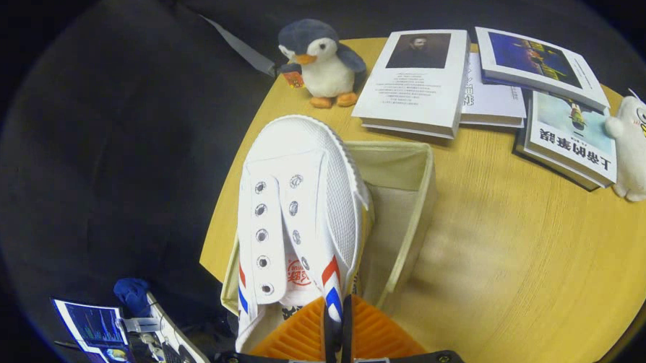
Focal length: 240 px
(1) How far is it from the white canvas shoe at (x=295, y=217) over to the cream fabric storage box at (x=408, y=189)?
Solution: 250 millimeters
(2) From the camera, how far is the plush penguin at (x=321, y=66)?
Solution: 387 millimeters
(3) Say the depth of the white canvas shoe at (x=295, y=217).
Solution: 138 millimeters
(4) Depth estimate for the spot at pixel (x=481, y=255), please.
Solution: 274 millimeters
